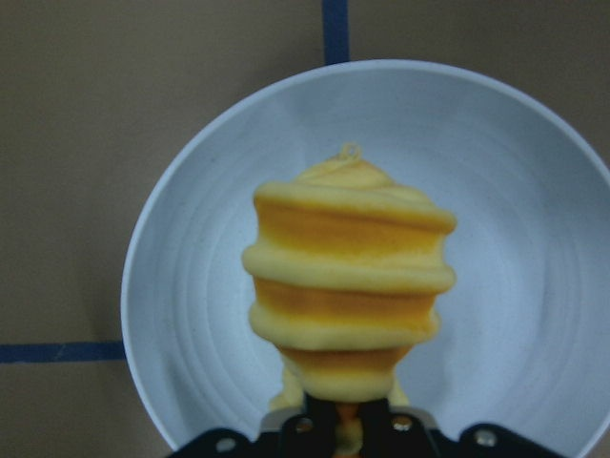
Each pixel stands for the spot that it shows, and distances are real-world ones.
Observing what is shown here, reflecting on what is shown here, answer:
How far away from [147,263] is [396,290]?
0.105 m

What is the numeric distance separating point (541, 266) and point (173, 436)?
0.170 m

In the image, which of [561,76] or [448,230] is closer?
[448,230]

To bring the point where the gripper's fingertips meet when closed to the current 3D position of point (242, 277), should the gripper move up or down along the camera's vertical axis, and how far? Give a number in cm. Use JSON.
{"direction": "up", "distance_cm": 3.6}

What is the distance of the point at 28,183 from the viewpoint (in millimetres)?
196

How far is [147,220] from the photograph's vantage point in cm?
16.6

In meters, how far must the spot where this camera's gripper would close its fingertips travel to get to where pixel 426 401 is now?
0.066

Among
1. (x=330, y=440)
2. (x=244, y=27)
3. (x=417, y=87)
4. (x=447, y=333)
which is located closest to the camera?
(x=330, y=440)

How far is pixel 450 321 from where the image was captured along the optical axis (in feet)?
0.642

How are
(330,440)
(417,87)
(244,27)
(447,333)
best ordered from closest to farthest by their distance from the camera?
(330,440), (417,87), (244,27), (447,333)

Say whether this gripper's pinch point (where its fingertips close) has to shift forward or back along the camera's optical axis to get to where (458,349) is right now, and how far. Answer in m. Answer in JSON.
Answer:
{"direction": "forward", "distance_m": 0.038}

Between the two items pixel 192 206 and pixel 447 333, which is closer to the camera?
pixel 192 206

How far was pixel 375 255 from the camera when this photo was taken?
4.55 inches

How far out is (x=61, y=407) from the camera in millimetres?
220

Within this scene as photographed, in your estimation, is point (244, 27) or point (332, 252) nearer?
point (332, 252)

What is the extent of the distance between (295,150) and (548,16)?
0.109 meters

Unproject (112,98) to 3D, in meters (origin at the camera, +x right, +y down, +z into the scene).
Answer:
(-0.081, -0.055, 0.185)

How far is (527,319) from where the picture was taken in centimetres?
19.3

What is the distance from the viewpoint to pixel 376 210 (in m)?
0.113

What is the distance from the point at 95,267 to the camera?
7.98 inches

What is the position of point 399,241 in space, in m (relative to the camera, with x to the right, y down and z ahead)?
(0.024, 0.003, 0.117)

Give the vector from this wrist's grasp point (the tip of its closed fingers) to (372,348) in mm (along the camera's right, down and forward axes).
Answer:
(6, -26, -42)

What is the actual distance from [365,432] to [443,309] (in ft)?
0.309

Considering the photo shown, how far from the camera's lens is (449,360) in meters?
0.200

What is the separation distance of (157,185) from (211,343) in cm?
7.8

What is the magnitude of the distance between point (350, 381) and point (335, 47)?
12.6cm

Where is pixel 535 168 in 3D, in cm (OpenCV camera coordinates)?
(8.7, -2.3, 16.8)
